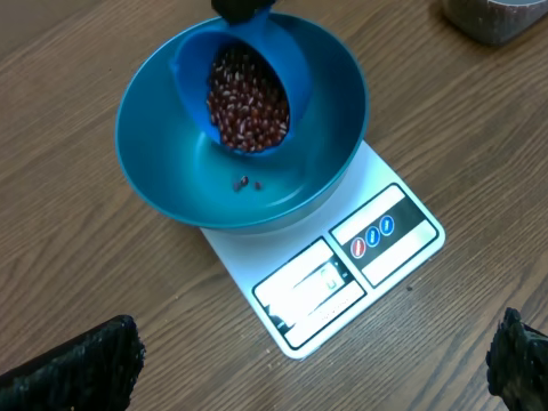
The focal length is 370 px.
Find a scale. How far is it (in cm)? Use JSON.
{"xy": [312, 270], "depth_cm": 28.0}
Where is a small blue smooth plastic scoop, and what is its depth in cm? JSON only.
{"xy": [258, 33], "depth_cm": 22.7}
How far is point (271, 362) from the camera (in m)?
0.276
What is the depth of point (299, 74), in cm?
25.7
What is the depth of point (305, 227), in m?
0.291
